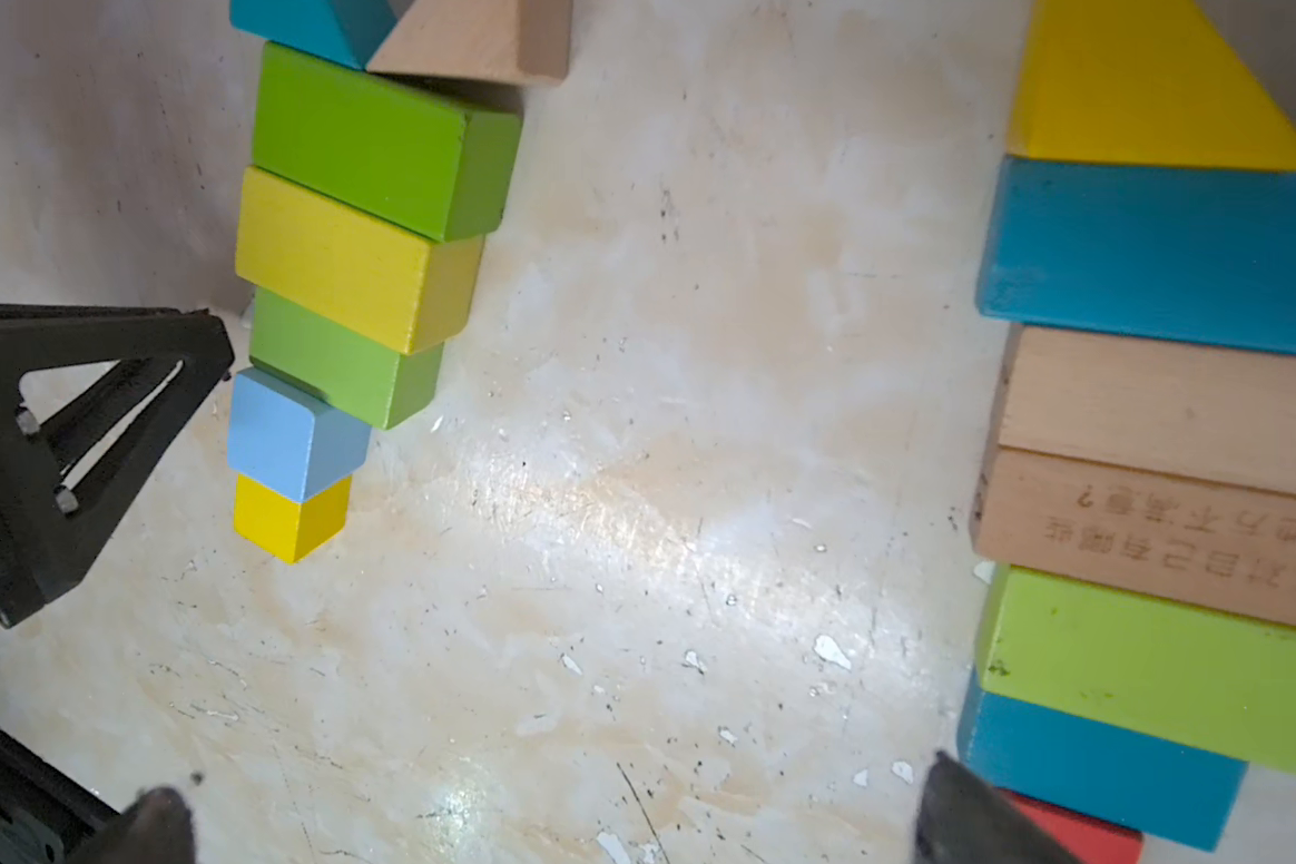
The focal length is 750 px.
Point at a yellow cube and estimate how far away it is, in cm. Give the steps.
Pixel: (283, 524)
Opposite edges: (234, 518), (344, 520)
Apparent span = √((344 - 234)² + (520 - 518)²) = 110 px
Physical span ≈ 3.3 cm
Depth = focal length · physical span / apparent span = 750 · 3.3 / 110 = 22.5 cm
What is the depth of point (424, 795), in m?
0.275
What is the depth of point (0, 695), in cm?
37.8
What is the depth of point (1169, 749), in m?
0.162
